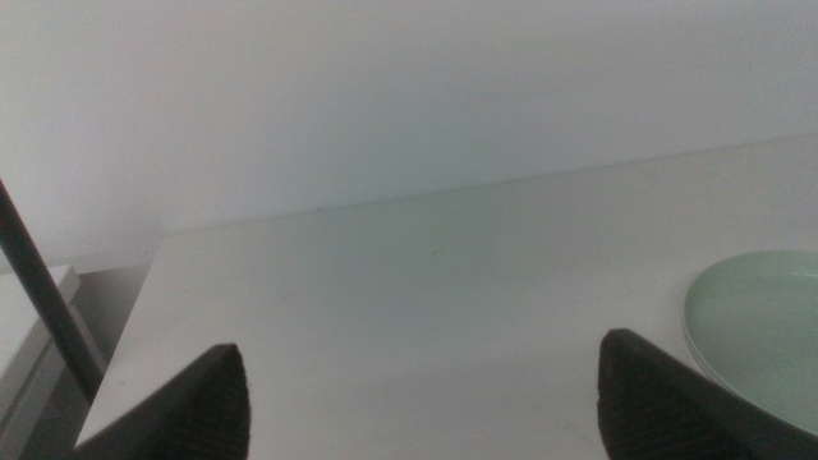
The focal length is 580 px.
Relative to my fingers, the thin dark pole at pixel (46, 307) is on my left.
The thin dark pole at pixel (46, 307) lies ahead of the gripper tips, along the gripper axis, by 260 millimeters.
